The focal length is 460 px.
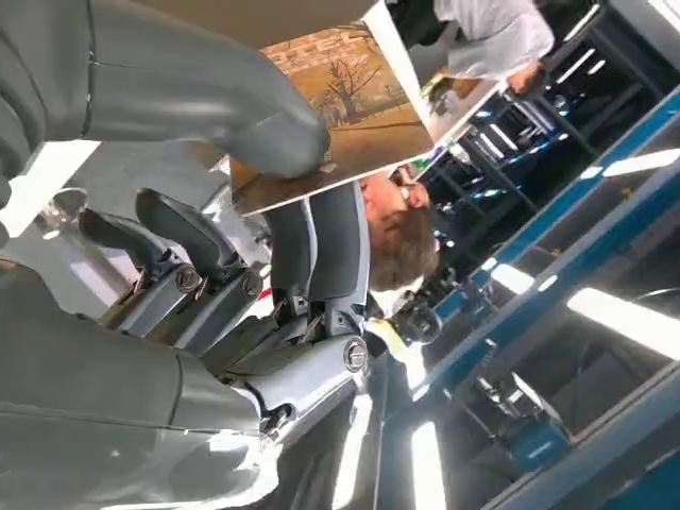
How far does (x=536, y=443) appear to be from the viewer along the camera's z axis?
2.065m

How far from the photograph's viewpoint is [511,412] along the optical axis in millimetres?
2146

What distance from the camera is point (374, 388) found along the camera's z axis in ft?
17.490

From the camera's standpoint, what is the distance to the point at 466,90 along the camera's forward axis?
2.909 meters

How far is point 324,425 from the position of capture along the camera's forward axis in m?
5.805

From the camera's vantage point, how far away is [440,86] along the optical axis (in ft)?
9.018

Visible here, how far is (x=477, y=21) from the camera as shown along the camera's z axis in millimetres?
2186

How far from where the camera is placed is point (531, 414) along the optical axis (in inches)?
82.71

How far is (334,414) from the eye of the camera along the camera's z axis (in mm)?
5896
